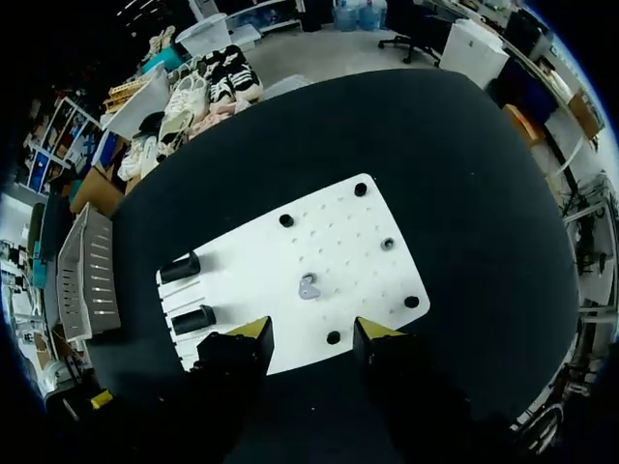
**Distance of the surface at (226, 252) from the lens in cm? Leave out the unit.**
20.8

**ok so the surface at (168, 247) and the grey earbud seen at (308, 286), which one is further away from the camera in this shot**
surface at (168, 247)

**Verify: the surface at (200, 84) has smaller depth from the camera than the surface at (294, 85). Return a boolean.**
True

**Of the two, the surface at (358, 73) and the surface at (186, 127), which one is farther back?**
surface at (186, 127)

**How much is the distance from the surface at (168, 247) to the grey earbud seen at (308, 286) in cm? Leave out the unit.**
20.9

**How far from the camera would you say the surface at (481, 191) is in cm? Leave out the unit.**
19.2

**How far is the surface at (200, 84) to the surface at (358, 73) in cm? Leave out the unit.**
72.6

